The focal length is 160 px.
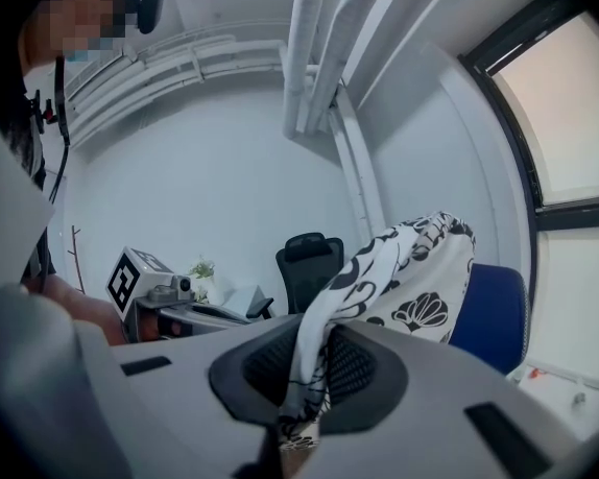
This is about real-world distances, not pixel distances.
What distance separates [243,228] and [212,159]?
0.715 metres

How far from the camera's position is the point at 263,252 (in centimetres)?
129.6

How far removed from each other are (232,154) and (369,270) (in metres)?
1.571

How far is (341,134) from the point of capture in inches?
38.22

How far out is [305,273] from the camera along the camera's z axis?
1.170 m

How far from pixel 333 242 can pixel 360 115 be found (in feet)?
3.407

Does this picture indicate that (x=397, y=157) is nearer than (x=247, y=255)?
Yes

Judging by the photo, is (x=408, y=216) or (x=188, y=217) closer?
(x=408, y=216)

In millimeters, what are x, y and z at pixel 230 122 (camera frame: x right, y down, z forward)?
(-695, -1136, 1278)

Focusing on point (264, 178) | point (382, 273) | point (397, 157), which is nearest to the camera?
point (382, 273)

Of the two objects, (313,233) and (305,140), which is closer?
(313,233)

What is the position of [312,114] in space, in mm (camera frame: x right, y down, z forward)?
(90, -1015, 1074)

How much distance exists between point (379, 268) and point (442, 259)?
74 mm

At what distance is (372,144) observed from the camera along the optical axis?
983 millimetres

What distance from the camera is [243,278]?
4.168ft

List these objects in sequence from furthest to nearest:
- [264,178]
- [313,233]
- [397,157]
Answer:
[264,178] → [313,233] → [397,157]

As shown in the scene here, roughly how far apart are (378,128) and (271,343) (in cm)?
125.2

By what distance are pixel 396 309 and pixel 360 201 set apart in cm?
96.8

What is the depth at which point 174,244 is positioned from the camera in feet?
3.975

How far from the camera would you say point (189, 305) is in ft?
0.620

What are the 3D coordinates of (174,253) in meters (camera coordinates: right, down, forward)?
(-1.108, 0.119, 1.210)

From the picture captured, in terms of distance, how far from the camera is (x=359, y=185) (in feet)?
3.145

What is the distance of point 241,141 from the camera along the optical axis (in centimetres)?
129.2
